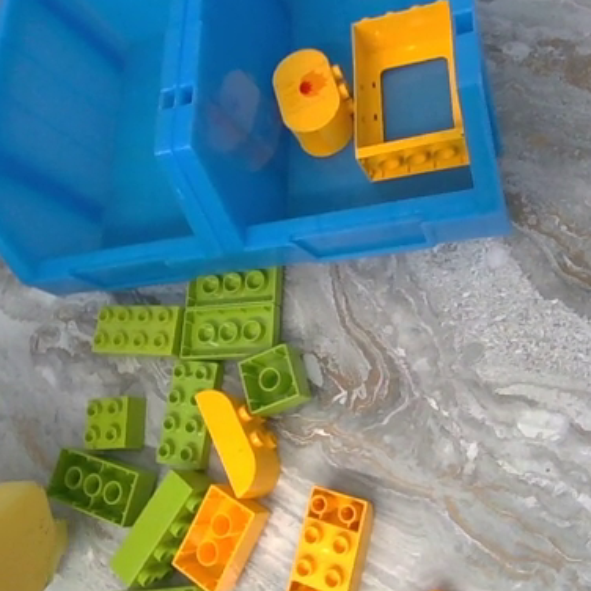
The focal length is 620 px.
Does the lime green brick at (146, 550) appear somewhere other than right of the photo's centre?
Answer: yes
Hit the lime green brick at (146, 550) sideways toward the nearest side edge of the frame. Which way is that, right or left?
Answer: left
